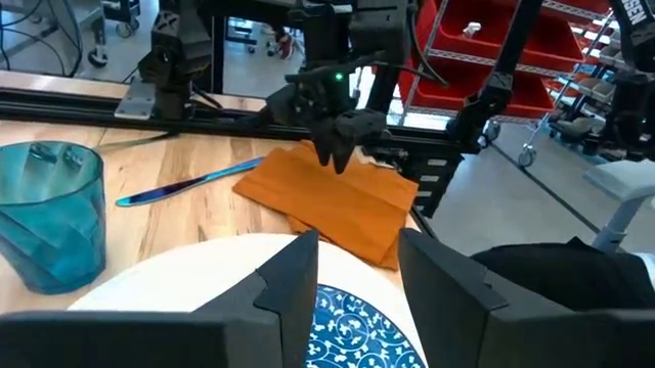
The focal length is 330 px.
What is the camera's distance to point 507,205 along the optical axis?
2069mm

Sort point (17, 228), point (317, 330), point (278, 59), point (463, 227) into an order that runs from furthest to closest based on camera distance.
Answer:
1. point (278, 59)
2. point (463, 227)
3. point (317, 330)
4. point (17, 228)

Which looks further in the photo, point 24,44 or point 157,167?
point 24,44

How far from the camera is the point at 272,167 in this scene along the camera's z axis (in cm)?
52.5

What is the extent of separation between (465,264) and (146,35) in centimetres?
379.9

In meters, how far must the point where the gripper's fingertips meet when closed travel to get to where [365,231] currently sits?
0.352

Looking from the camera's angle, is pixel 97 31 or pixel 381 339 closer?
pixel 381 339

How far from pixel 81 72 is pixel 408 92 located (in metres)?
2.103

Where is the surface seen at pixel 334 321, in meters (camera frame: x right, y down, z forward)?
(0.004, 0.129, 0.319)

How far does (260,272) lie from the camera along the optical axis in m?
0.074

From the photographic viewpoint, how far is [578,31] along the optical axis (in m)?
1.983

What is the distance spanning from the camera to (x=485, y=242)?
1.722 metres

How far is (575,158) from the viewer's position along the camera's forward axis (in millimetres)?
2960

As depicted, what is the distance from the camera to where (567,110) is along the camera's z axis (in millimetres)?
3050

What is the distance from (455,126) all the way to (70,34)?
2.395m

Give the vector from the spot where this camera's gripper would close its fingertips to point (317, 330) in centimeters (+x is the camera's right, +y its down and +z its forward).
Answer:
(-2.2, 11.5, 19.9)

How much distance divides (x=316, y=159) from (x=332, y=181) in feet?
0.200

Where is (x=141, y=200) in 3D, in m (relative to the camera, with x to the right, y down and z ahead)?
(-0.235, 0.017, 0.411)

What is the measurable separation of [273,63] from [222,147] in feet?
9.891

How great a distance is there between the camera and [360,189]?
0.531m

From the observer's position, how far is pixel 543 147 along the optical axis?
299.1cm

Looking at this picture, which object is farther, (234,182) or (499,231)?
(499,231)

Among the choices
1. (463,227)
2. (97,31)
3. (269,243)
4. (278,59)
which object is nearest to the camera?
(269,243)

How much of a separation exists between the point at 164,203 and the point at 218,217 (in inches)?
2.75

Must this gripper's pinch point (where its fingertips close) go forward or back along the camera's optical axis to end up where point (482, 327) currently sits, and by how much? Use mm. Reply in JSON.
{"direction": "back", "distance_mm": 50}

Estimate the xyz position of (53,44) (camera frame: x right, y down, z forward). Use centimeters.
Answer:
(-199.7, -103.3, 236.9)

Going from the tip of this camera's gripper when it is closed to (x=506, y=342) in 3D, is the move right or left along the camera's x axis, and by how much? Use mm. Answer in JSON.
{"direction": "right", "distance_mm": 18}
